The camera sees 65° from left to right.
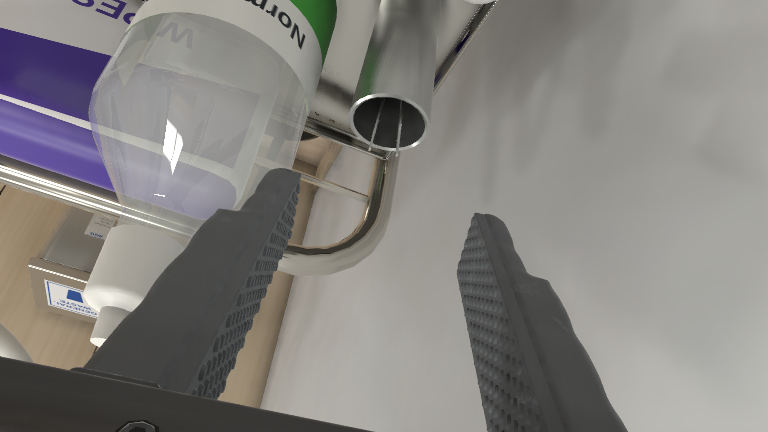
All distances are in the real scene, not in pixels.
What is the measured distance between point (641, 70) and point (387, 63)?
0.168 meters

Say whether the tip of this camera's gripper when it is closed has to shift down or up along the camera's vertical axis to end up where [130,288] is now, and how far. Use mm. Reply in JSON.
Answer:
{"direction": "down", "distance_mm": 23}

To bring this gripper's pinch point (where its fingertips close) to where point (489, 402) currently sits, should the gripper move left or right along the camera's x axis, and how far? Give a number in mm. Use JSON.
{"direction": "right", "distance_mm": 25}

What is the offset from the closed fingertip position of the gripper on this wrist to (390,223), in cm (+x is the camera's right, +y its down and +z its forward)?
(0.9, 0.7, 58.0)

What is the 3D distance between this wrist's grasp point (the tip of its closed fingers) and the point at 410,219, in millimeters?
504

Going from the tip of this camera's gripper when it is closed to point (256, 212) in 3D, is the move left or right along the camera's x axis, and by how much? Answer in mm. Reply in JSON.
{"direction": "left", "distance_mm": 33}

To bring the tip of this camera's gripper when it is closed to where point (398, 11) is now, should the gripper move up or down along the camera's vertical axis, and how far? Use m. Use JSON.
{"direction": "up", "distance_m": 0.114}

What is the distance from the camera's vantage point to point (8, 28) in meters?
0.329

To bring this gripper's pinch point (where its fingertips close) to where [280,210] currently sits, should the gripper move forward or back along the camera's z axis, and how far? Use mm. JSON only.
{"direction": "back", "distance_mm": 40}

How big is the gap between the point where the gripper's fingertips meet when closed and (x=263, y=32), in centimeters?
11.2

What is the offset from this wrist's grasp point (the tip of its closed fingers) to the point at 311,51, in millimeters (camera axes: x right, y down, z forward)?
(-34, -82, 82)

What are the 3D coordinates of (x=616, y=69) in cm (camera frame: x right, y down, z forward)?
(15.2, -9.6, 39.4)

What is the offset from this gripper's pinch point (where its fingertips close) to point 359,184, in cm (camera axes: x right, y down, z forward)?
(-4.3, -5.9, 86.3)

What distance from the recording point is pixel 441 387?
1.575 ft

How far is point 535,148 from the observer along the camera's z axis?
46.6cm

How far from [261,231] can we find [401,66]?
0.173 m

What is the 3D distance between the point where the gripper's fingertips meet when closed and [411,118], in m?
0.134

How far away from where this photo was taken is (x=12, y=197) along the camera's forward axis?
165.7 centimetres

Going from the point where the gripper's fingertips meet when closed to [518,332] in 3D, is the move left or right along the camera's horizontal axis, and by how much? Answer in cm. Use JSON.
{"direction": "right", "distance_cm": 3.1}

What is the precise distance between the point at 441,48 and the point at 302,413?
66.5 cm
